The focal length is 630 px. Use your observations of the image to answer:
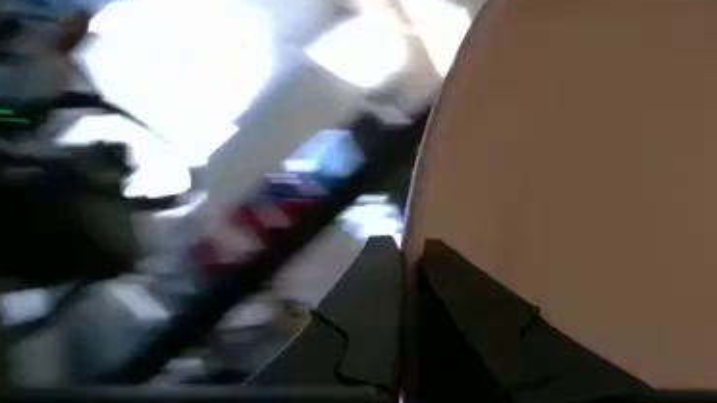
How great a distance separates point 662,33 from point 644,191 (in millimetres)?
38

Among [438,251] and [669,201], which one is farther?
[669,201]

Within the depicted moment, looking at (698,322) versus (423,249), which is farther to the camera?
(698,322)

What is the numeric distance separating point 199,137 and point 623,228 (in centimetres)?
338.4

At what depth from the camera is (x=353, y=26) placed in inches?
141.24

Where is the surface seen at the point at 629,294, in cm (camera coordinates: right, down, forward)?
(6.1, 2.1, 14.4)

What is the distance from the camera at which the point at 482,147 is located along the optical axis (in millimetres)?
127

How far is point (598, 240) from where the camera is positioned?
142 mm

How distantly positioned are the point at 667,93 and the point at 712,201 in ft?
0.094

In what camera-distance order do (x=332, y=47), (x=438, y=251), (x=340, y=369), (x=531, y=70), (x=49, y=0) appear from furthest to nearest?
(x=332, y=47)
(x=49, y=0)
(x=531, y=70)
(x=438, y=251)
(x=340, y=369)

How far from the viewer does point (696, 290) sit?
0.151 metres

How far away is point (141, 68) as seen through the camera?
130.40 inches

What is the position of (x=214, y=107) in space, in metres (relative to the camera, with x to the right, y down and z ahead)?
(-0.801, -0.527, 3.417)

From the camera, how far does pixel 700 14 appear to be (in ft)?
0.495

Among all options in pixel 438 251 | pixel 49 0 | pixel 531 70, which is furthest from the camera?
pixel 49 0

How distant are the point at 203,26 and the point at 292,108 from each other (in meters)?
0.694

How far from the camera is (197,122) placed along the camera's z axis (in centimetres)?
338.1

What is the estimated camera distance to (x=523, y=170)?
13.5 centimetres

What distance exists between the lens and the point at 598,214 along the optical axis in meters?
0.142

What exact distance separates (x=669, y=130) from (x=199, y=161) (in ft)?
11.053

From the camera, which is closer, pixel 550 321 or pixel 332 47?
pixel 550 321

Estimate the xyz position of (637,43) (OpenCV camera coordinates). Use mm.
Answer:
(65, -37, 145)

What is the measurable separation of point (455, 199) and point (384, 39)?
3.594 m
